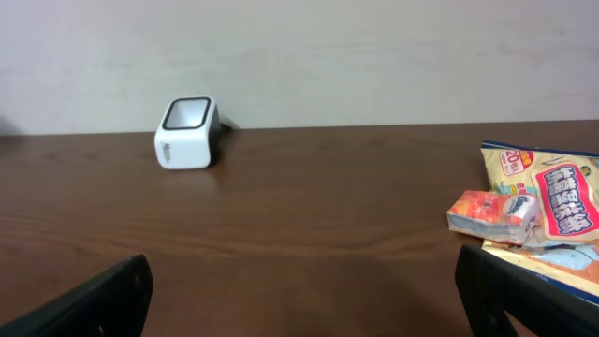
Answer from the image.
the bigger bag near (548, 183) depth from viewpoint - 32.6 cm
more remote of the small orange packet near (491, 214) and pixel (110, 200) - pixel (110, 200)
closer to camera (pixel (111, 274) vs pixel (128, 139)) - pixel (111, 274)
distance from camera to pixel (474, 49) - 50.4 cm
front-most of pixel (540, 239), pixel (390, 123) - pixel (540, 239)
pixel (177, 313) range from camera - 27.3 cm
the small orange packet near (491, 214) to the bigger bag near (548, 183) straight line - 8.0 cm
